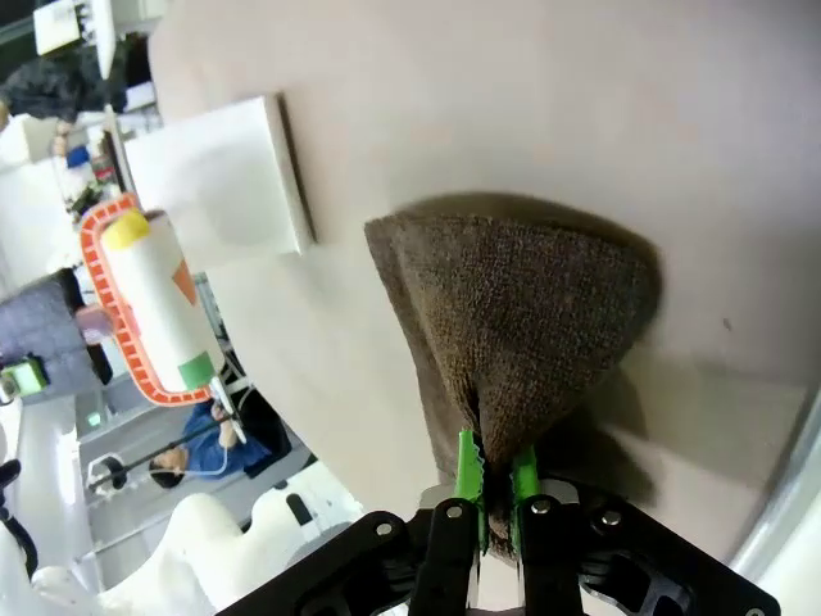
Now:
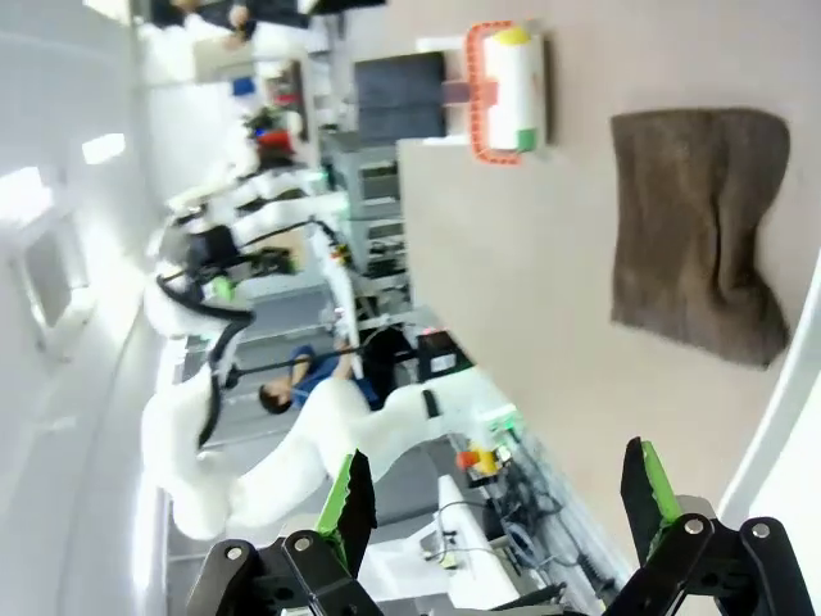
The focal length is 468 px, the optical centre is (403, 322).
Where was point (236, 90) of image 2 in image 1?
[70, 162]
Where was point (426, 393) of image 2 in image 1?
[290, 499]
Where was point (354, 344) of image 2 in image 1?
[229, 410]
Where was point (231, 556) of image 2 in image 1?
on the gripper
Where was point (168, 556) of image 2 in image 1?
out of view
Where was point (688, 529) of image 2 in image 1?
on the gripper
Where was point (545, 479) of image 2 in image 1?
hidden
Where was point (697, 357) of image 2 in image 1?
hidden
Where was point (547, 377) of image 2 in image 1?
[394, 505]
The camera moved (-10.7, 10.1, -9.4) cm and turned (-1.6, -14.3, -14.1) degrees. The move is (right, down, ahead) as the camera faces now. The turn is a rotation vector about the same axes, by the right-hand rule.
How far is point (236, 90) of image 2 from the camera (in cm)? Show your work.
In image 1: (70, 162)
Lens distortion: too large to triangulate
Depth ≈ 503.9 cm
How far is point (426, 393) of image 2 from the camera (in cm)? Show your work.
In image 1: (290, 499)
Lens distortion: too large to triangulate
Depth ≈ 83.6 cm
